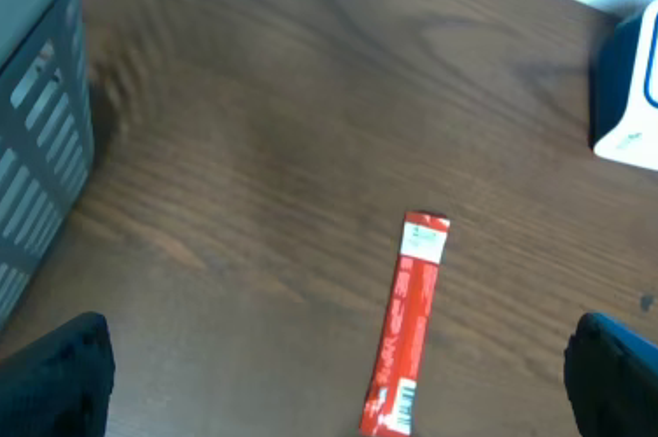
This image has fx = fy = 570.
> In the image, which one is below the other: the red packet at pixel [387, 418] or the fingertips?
the red packet at pixel [387, 418]
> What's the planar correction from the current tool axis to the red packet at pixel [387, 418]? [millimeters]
right 33, then down 260
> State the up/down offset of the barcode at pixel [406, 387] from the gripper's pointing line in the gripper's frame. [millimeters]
down 249
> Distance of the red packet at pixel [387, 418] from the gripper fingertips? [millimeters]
322
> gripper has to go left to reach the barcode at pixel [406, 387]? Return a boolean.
false
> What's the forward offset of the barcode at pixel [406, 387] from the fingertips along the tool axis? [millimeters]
203
